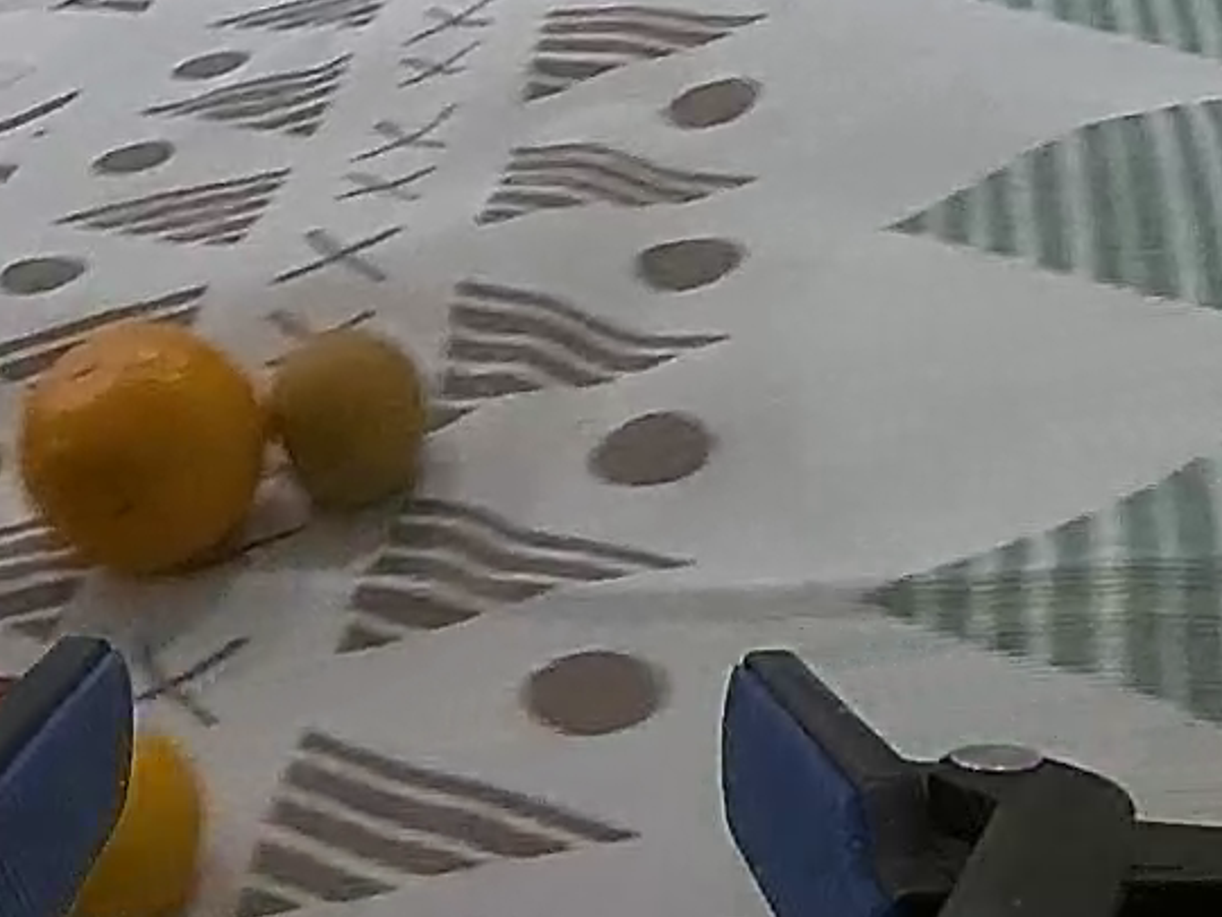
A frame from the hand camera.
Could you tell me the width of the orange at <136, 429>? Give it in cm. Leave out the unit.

3.8

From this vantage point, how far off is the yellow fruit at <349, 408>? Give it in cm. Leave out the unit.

25.6

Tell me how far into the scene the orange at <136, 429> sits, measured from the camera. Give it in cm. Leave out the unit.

24.7

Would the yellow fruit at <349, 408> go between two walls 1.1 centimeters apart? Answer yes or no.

no

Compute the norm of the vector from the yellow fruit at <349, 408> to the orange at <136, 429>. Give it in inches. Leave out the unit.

1.3

